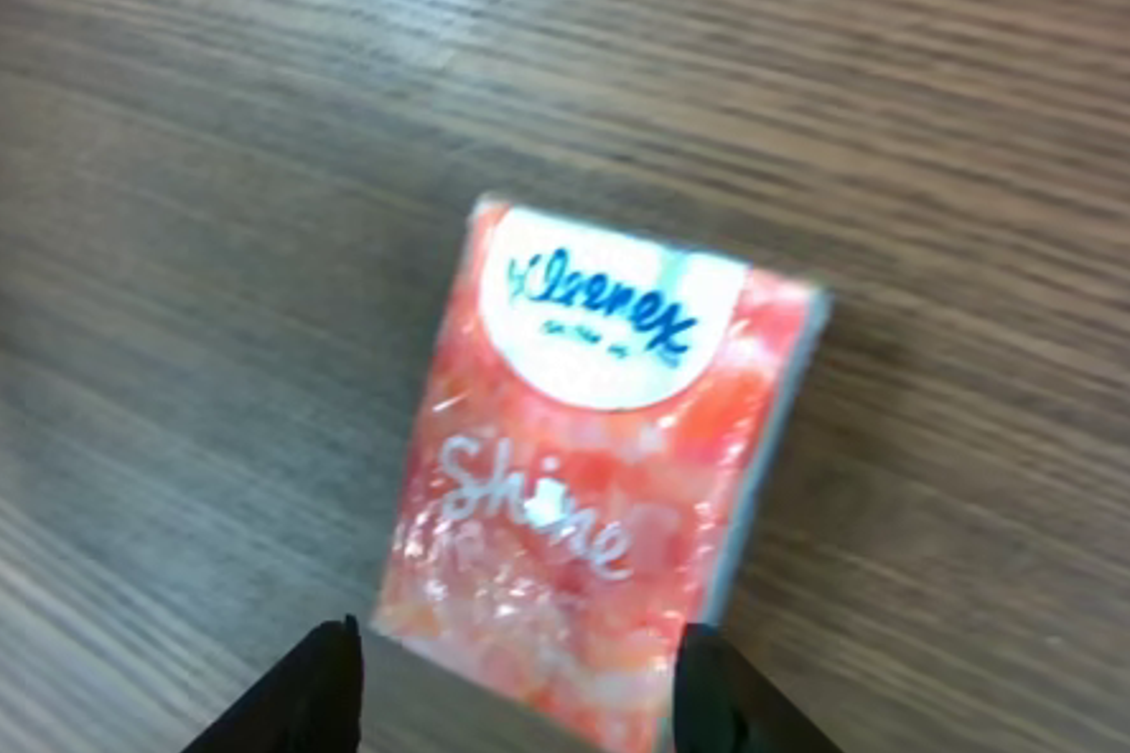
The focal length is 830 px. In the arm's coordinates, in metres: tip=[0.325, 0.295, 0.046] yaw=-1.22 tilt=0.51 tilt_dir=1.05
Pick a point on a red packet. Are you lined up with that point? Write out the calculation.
Red packet: pixel (622, 349)
Spot straight below the gripper: (576, 594)
Error right in the image ~ 0.007 m
Error up in the image ~ 0.035 m
Image right, in the arm's axes = (cos(yaw), sin(yaw)) = (cos(-1.22), sin(-1.22)) = (0.344, -0.939)
Image up, in the arm's axes = (-sin(yaw), cos(yaw)) = (0.939, 0.344)
Move = error right * image right + error up * image up = 0.007 * (0.344, -0.939) + 0.035 * (0.939, 0.344) = (0.035, 0.005) m
Goal = tip + move = (0.325, 0.295) + (0.035, 0.005) = (0.360, 0.300) m
Length of the move = sqrt(0.035**2 + 0.005**2) = 0.035 m
Lined up (within 0.02 m)? 0.035 >= 0.02, so no
